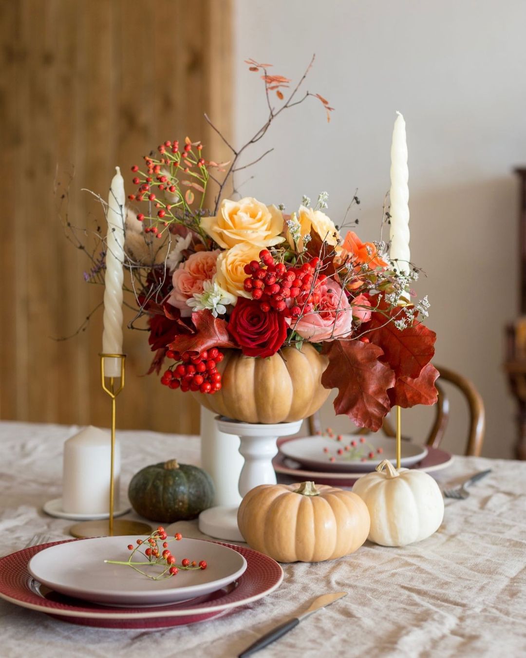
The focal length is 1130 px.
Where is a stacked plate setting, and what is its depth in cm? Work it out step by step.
Position in the image: (349, 462)
Edges: (274, 459), (451, 455)
Size in pixels = sqrt((451 - 274)**2 + (459 - 455)**2) = 177 px
True size ~ 25.4 cm
Distance from the camera = focal length * true size / size in pixels = 1130 * 25.4 / 177 = 162.2 cm
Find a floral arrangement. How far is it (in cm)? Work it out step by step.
Position in the image: (269, 281)
Edges: (132, 181), (435, 389)
Size in pixels = sqrt((435 - 132)**2 + (389 - 181)**2) = 368 px
True size ~ 42.1 cm
Distance from the camera = focal length * true size / size in pixels = 1130 * 42.1 / 368 = 129.3 cm
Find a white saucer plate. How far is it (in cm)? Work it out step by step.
Position in the image: (126, 581)
Edges: (28, 569), (243, 571)
Size in pixels = sqrt((243 - 28)**2 + (571 - 569)**2) = 215 px
True size ~ 21.7 cm
Distance from the camera = focal length * true size / size in pixels = 1130 * 21.7 / 215 = 114.1 cm
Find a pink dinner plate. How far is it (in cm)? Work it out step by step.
Position in the image: (348, 478)
Edges: (276, 472), (451, 462)
Size in pixels = sqrt((451 - 276)**2 + (472 - 462)**2) = 175 px
True size ~ 24.5 cm
Distance from the camera = focal length * true size / size in pixels = 1130 * 24.5 / 175 = 158.2 cm
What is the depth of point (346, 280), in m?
1.267
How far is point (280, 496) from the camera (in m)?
1.236
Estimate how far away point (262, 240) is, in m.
1.284
